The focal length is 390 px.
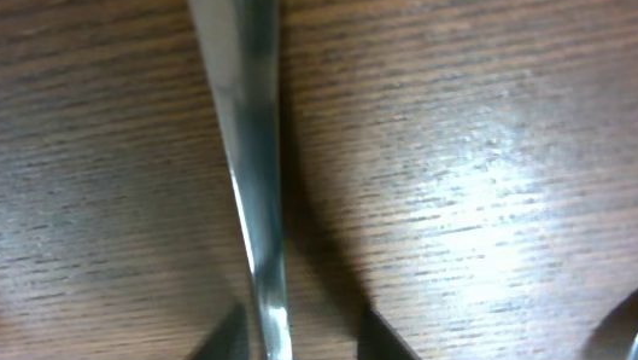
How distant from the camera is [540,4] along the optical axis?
2.45 inches

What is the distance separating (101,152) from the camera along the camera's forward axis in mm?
71

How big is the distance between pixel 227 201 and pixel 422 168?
0.038 metres

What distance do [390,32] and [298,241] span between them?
0.044 m

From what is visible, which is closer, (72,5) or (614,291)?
(72,5)

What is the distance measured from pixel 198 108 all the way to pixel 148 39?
0.013m

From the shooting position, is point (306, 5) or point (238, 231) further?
point (238, 231)

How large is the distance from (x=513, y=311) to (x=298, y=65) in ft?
0.253

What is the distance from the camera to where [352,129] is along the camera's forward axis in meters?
0.071

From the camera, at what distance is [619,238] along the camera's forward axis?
0.086 metres

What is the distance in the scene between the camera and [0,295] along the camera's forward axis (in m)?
0.087

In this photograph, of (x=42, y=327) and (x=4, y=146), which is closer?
(x=4, y=146)

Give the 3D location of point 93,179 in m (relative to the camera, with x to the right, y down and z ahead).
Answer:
(-0.044, 0.000, 0.073)

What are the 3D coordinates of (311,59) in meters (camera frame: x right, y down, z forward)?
(-0.001, -0.020, 0.064)

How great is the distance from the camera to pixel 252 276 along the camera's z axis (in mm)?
86

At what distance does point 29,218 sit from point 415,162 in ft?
0.257

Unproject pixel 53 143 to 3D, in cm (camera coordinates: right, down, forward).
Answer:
(-4.9, -0.7, 6.9)

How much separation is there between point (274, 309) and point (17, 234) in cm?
5.8

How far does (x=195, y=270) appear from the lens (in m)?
0.085

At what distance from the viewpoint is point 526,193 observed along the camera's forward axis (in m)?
0.079

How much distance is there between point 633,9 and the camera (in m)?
0.063
